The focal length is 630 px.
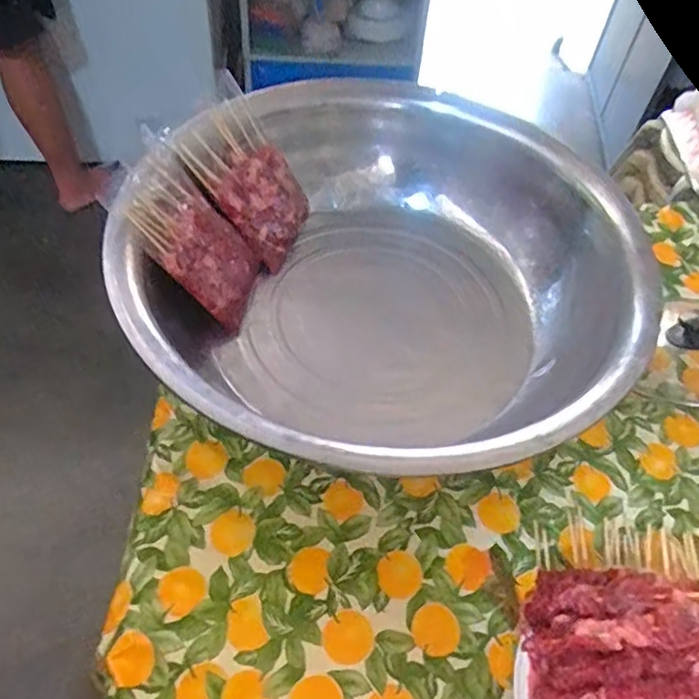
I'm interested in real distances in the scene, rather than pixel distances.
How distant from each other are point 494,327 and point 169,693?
0.55 m

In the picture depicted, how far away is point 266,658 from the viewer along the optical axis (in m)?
0.57

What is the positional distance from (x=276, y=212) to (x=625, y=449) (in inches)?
20.97

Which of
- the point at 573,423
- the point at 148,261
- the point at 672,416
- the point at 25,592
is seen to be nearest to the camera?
the point at 573,423

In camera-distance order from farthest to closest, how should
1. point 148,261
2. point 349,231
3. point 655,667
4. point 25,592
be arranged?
point 25,592
point 349,231
point 148,261
point 655,667

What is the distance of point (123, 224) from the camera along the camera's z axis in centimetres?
67.8

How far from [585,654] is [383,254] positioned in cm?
55.5

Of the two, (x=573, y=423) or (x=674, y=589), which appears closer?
(x=674, y=589)

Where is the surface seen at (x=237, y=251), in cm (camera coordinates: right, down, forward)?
(-14.2, -12.5, 80.3)

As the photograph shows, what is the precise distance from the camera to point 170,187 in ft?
2.41

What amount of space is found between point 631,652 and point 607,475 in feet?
0.82

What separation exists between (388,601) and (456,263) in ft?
1.52

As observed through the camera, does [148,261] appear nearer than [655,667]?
No

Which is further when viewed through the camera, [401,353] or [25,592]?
[25,592]

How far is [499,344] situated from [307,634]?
16.34 inches

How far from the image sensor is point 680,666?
18.70 inches

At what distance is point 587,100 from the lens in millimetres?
2316

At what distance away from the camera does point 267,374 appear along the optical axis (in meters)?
0.77

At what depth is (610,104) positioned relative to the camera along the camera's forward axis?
7.339 ft

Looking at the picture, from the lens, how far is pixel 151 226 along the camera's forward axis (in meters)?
0.70

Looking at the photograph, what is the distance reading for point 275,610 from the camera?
59.5cm

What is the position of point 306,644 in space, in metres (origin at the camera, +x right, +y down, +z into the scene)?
(-0.040, 0.271, 0.578)

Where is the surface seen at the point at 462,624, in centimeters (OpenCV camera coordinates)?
(10.8, 26.3, 60.2)
